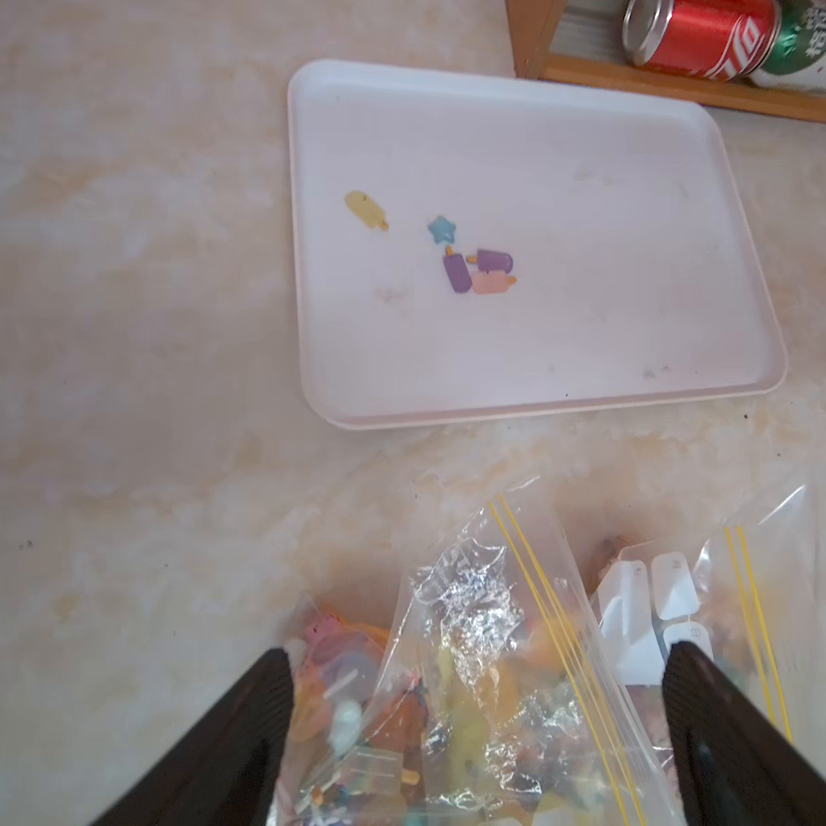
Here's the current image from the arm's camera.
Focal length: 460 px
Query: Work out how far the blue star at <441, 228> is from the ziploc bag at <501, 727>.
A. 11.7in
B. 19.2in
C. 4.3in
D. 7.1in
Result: A.
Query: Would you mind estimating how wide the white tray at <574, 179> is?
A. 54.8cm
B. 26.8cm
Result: B.
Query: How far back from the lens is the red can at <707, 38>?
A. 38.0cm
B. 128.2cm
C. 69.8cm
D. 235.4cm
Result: A.
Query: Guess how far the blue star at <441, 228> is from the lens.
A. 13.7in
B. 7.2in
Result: A.
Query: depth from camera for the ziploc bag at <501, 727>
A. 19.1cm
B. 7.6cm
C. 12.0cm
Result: A.
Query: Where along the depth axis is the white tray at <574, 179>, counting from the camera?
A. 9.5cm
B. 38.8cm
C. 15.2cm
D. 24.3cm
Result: B.
